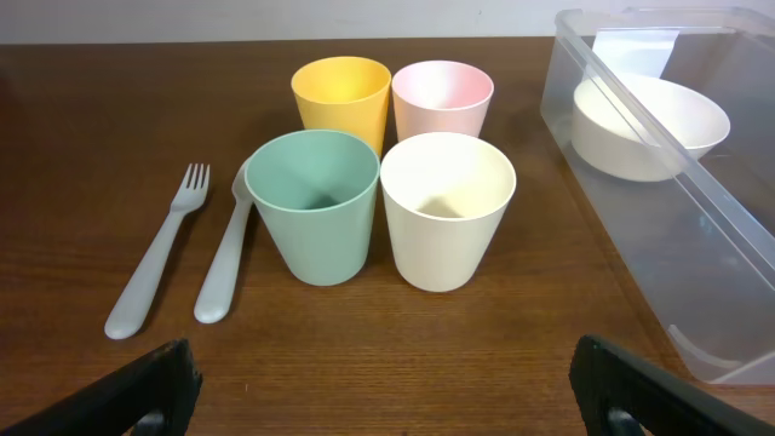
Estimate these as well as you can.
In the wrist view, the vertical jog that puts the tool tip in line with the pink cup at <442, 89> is 0.025 m up.
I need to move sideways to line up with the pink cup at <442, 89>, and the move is 0.045 m to the right.
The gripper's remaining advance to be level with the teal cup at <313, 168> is 0.187 m.
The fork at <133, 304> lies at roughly 0.253 m from the camera.
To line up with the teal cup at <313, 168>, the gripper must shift left.
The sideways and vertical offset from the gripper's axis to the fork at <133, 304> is 0.165 m to the left and 0.089 m down.
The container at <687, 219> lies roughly 0.200 m from the fingertips.
